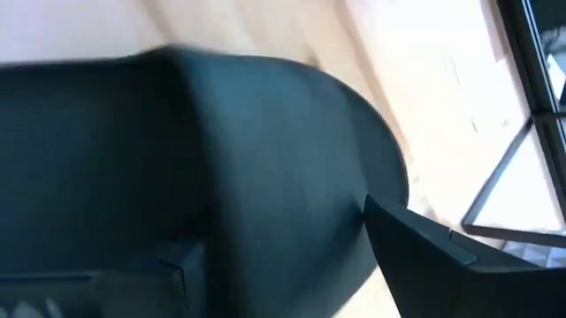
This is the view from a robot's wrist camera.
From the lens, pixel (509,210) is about 11.2 inches away.
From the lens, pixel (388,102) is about 7.9 inches away.
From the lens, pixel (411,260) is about 3.0 inches away.
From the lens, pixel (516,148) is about 12.0 inches away.
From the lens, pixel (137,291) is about 1.6 inches away.
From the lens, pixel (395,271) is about 3.4 inches away.
